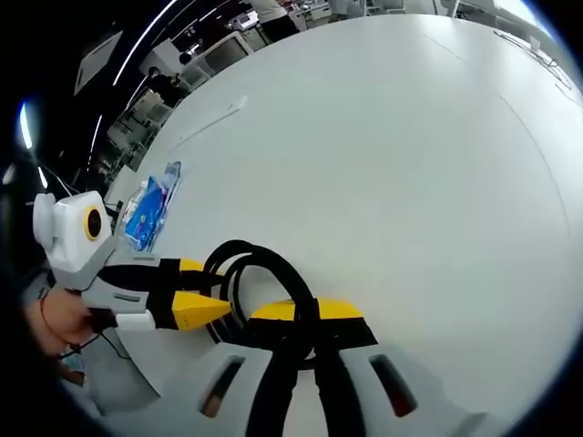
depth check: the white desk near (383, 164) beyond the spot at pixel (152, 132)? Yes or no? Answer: No
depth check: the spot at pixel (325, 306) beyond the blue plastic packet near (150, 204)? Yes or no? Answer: No
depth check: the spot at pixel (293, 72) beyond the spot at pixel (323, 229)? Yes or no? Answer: Yes
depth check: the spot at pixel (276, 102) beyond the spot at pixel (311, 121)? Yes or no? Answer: Yes
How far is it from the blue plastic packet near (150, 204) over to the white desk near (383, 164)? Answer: Around 0.401 metres
